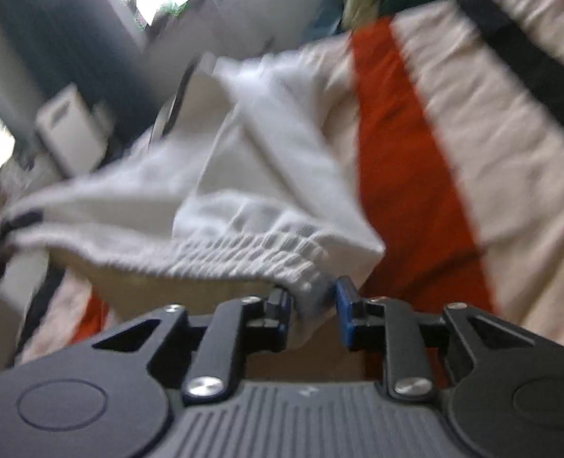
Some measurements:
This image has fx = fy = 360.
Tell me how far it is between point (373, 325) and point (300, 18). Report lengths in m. 1.819
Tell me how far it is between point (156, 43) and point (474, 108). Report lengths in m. 1.915
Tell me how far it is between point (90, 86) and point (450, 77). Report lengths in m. 2.106
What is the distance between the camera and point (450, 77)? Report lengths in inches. 15.1
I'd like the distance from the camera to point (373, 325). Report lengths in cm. 9.2
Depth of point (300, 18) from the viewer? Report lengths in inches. 61.4
